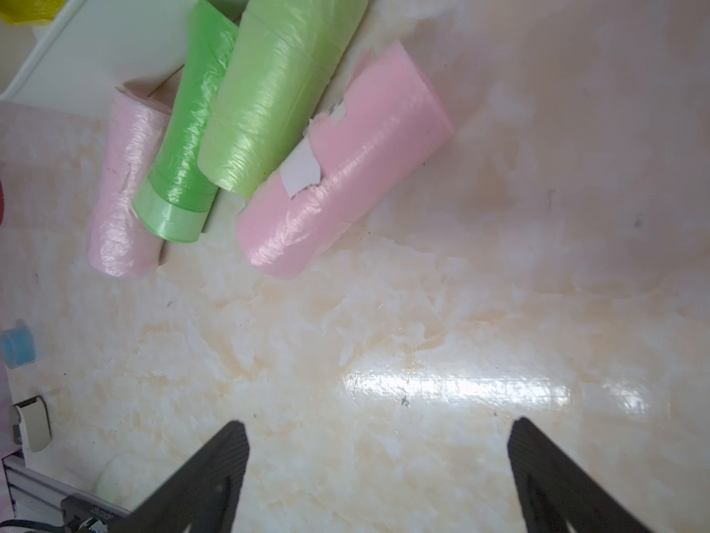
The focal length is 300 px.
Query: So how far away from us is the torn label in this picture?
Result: 15.3 cm
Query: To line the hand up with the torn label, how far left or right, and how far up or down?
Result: left 3.7 cm and up 6.1 cm
